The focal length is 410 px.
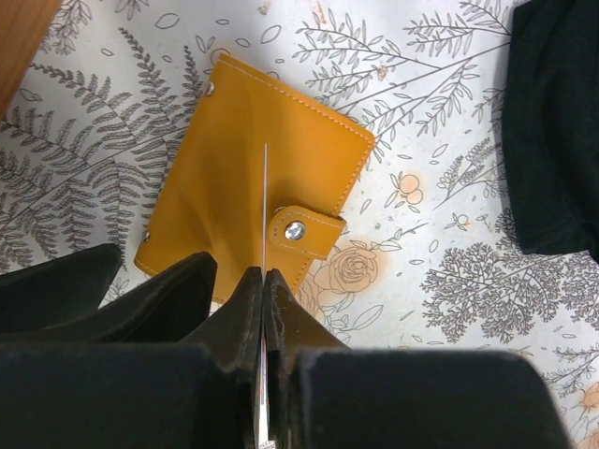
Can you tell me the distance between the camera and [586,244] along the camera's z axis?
8.98 inches

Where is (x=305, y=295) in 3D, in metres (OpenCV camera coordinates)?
(0.003, 0.038, 0.217)

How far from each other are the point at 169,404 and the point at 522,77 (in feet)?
0.685

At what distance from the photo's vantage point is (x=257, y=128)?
17.5 cm

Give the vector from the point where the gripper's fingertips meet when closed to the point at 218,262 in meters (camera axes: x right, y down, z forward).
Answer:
(-0.025, -0.002, 0.039)

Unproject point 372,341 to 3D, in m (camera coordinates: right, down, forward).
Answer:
(0.040, 0.067, 0.232)

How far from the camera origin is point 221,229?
0.185 metres

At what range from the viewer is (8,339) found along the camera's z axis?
8.3 cm

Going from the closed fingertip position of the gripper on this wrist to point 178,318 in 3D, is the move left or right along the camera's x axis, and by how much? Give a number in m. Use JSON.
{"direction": "left", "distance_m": 0.030}

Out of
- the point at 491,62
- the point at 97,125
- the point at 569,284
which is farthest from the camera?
the point at 569,284

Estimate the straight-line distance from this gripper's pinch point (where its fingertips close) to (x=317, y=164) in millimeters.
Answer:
63

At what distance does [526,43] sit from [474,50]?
21 mm

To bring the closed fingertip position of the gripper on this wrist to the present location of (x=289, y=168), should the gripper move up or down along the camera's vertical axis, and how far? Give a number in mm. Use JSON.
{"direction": "up", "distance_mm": 45}

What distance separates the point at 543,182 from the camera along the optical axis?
20.4 centimetres

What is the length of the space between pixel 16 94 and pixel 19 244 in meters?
0.071

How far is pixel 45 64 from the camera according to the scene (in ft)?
0.548

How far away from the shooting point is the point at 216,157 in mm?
177

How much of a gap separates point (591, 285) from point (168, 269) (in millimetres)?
238

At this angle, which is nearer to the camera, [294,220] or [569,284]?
[294,220]

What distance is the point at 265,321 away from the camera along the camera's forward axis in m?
0.096

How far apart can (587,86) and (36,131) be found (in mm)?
241

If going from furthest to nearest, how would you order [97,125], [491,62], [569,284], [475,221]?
[569,284], [475,221], [491,62], [97,125]

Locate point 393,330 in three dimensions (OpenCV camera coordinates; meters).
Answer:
(0.052, 0.060, 0.232)

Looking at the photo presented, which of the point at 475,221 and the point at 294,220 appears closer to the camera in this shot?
the point at 294,220

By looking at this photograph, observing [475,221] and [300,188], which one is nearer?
[300,188]

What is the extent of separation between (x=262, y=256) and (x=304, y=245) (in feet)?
0.068

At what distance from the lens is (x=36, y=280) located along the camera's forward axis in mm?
149
